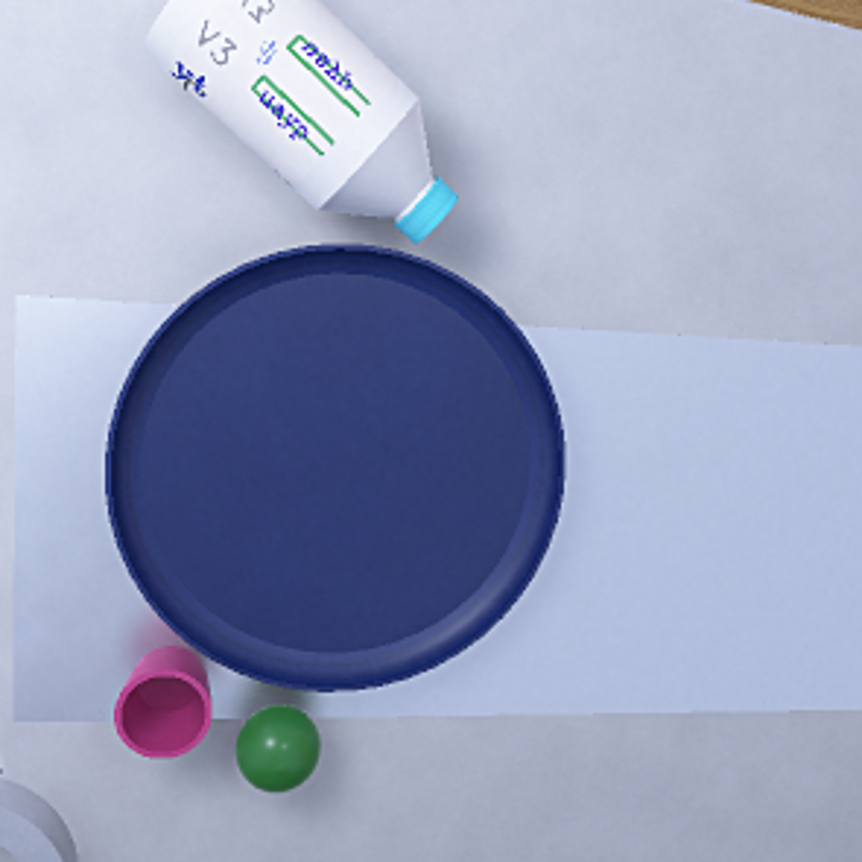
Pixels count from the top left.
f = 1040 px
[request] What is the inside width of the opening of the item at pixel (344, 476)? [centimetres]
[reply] 22.0 centimetres
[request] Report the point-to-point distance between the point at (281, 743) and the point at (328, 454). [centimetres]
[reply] 14.3 centimetres
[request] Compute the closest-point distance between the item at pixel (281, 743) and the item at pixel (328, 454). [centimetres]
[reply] 1.0 centimetres
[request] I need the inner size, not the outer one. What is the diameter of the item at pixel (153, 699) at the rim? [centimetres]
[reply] 3.9 centimetres
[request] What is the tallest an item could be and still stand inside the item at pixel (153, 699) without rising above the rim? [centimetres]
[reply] 3.6 centimetres
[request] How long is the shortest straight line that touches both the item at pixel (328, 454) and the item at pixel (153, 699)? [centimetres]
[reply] 0.7 centimetres
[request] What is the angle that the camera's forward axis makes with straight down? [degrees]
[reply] 15°
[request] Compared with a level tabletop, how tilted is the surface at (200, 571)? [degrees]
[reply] 0°
